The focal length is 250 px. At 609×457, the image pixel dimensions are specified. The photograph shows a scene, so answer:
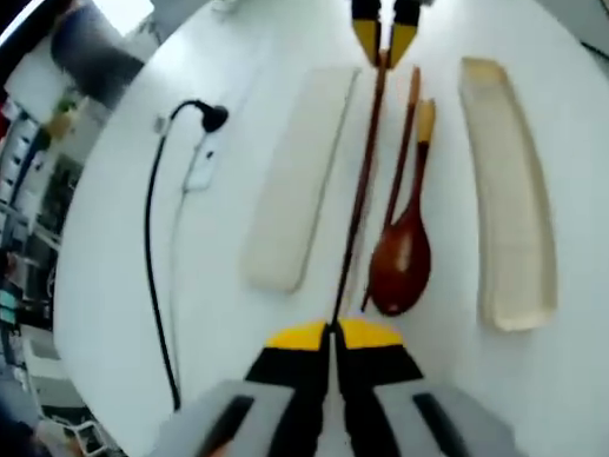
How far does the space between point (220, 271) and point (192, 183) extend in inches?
4.27

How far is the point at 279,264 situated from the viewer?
0.18 m

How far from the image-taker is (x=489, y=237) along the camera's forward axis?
0.435ft

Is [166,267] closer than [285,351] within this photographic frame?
No

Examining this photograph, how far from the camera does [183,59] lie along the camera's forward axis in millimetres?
425

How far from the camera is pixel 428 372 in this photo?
12.4cm

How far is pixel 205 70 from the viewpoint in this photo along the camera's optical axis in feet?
1.13

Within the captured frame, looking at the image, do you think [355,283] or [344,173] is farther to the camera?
[344,173]

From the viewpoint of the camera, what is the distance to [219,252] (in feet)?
0.68

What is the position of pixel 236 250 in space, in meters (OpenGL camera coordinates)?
(-0.057, -0.018, -0.200)

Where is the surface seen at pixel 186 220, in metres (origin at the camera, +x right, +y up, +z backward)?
(-0.121, 0.006, -0.233)

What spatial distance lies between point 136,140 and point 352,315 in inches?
17.77

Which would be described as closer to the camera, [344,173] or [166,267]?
[344,173]

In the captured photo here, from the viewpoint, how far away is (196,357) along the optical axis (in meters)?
0.18

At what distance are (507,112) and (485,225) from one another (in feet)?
0.39

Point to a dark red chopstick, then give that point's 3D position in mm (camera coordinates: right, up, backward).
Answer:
(362, 179), at (42, 36, -175)

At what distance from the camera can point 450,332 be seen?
12.7 centimetres

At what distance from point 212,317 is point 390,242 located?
0.506 ft
